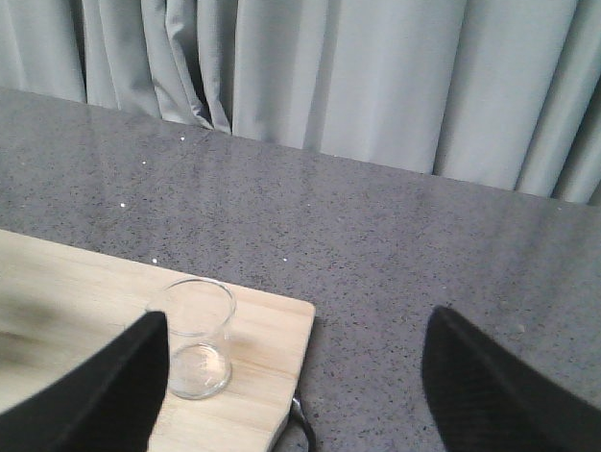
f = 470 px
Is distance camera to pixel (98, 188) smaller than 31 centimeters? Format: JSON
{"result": false}
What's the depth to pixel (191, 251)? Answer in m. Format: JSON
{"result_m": 0.451}
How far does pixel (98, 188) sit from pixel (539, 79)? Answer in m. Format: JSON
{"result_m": 0.526}
